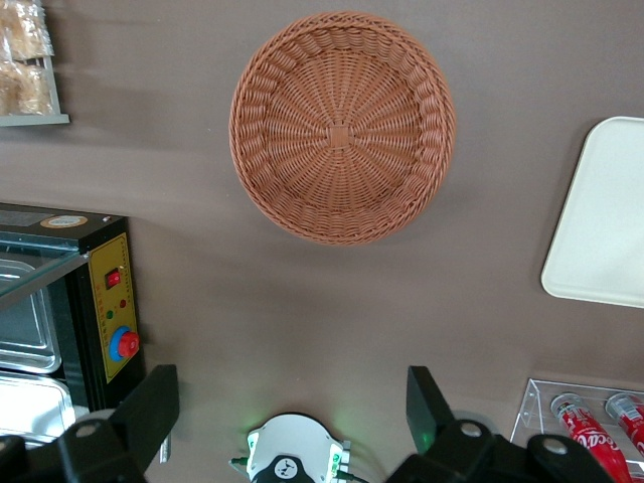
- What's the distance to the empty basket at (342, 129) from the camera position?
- 544mm
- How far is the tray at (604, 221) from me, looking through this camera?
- 556mm
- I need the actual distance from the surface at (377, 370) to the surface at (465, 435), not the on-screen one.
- 613mm
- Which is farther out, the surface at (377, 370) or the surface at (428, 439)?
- the surface at (377, 370)
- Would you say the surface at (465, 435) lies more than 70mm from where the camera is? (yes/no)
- yes
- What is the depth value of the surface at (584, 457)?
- 93mm
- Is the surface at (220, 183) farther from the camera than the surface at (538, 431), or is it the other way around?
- the surface at (538, 431)
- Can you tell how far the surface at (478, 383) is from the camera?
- 675mm
